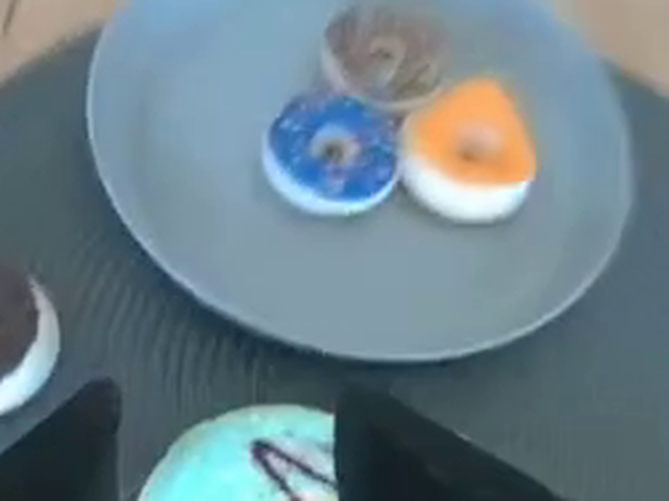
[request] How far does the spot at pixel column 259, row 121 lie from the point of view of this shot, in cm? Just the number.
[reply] 32.9
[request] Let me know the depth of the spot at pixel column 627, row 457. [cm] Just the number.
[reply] 29.9
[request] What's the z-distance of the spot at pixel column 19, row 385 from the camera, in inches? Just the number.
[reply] 9.7
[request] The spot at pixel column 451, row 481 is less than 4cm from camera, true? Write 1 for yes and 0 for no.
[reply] 0
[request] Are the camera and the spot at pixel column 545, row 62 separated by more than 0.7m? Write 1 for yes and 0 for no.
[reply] 0
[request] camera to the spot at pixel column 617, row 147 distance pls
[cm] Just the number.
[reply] 34.2
